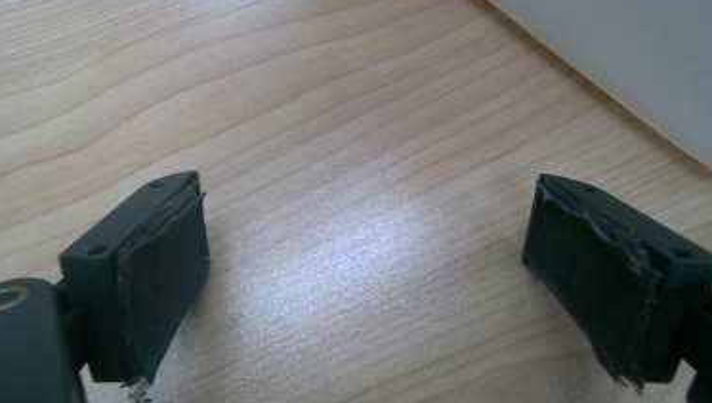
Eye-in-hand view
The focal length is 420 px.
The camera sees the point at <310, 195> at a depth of 12.5 cm.
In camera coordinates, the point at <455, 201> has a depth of 12.7 cm.
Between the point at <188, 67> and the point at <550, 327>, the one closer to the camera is the point at <550, 327>.
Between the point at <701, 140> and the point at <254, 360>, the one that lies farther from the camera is the point at <701, 140>.
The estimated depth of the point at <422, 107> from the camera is 14.2 cm.
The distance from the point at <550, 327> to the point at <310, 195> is 7.6 cm.
